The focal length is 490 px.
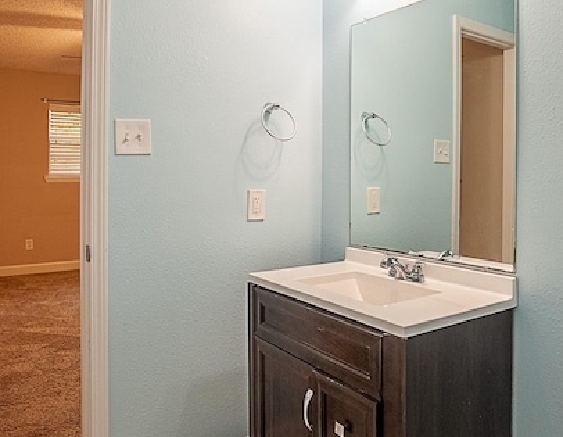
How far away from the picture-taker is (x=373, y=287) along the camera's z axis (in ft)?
6.11

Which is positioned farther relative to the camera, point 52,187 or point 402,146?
point 52,187

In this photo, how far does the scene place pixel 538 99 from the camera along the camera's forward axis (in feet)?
4.79

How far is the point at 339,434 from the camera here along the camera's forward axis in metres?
1.43

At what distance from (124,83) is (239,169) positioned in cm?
57

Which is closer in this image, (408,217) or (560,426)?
(560,426)

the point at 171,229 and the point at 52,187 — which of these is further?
the point at 52,187

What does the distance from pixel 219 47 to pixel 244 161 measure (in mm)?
461

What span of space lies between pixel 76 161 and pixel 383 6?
4858mm

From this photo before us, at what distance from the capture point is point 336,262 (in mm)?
2112

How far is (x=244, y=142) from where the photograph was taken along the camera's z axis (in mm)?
1977

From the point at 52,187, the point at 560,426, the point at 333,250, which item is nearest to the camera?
the point at 560,426

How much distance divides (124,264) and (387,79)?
122cm

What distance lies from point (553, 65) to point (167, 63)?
123cm

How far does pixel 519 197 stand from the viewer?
5.04 feet

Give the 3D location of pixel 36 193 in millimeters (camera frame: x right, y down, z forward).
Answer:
(-2854, -288, 5491)

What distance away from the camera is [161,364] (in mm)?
1844

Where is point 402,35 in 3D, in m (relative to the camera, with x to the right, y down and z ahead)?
(0.45, -0.69, 1.85)

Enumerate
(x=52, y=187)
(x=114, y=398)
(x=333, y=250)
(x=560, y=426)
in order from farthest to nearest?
1. (x=52, y=187)
2. (x=333, y=250)
3. (x=114, y=398)
4. (x=560, y=426)

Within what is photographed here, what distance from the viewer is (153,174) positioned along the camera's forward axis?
175cm

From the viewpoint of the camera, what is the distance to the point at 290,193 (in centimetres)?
214

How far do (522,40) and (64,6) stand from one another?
3048mm

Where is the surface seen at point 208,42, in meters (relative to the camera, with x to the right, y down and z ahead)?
(-0.28, -0.68, 1.84)
